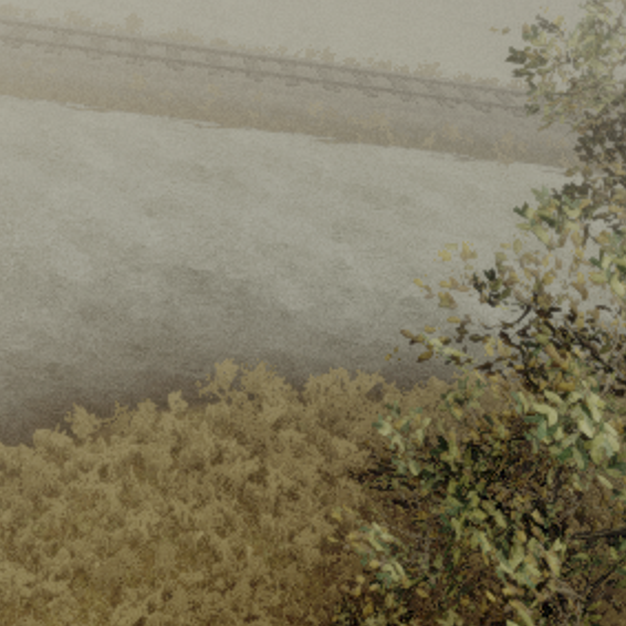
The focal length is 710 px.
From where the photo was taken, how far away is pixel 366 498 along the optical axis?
41.5 ft

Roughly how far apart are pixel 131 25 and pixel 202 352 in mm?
16977

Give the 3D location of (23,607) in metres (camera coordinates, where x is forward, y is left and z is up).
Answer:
(9.88, 3.99, -3.97)

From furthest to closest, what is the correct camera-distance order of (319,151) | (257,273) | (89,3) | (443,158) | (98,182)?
(89,3) > (443,158) > (319,151) > (98,182) > (257,273)

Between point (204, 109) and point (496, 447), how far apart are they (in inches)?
703

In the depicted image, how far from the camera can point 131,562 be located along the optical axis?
10.6 m

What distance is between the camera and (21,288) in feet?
47.6

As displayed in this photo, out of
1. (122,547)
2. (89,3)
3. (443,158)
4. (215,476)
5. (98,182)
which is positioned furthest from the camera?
(89,3)

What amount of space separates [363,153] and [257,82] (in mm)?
4496

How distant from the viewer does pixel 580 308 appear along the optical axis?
63.5 feet

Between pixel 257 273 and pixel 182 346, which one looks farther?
pixel 257 273

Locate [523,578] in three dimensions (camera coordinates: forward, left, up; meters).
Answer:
(7.35, -1.83, -2.34)

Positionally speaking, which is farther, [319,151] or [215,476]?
[319,151]

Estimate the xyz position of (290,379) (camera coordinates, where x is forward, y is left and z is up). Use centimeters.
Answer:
(1455, 51, -124)

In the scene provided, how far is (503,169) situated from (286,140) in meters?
7.55

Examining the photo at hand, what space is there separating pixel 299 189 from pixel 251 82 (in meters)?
5.68

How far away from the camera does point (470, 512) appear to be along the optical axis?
25.9ft

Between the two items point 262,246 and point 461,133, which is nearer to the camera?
point 262,246

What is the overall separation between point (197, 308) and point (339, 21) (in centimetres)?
2457

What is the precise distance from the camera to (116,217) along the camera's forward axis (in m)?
17.3

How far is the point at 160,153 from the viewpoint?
800 inches
